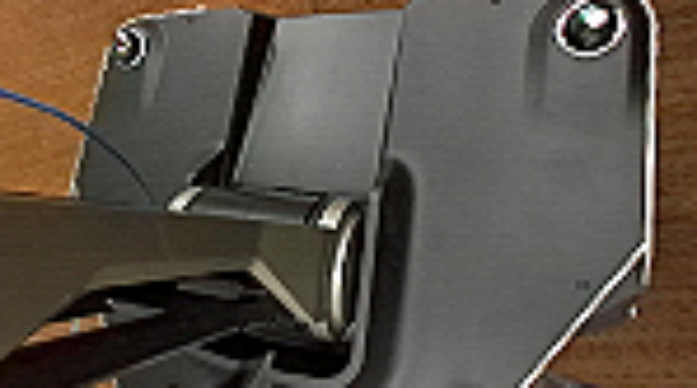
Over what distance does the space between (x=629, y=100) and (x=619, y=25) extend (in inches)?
2.67

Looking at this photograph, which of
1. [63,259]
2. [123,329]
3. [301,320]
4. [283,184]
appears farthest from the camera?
[283,184]

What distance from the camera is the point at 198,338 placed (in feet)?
0.750

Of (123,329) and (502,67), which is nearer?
(123,329)

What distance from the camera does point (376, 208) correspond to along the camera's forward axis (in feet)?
1.285

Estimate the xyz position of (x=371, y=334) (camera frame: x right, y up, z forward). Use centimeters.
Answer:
(2.2, -13.1, 39.3)

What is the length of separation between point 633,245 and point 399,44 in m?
0.288

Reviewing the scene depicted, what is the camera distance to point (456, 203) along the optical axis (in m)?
0.403

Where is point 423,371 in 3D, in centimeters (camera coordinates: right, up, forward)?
(6.8, -16.2, 38.4)

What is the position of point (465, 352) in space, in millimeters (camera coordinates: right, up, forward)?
(105, -144, 383)

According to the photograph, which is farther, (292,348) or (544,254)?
(292,348)

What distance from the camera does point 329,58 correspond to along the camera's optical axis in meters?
0.497

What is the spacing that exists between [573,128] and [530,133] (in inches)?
1.38

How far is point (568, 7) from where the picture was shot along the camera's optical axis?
0.396 metres

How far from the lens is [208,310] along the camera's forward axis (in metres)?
0.254

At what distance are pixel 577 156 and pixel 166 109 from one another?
46.5 centimetres

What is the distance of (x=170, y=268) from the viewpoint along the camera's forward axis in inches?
7.85

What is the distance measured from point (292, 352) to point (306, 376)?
4.8 centimetres

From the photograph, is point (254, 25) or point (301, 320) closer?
point (301, 320)

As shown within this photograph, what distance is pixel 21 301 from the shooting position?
144mm

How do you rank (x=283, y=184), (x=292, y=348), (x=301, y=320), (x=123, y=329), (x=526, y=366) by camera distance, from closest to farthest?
1. (x=123, y=329)
2. (x=301, y=320)
3. (x=526, y=366)
4. (x=292, y=348)
5. (x=283, y=184)

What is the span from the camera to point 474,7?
427 millimetres

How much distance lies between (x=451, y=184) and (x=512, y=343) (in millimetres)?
153
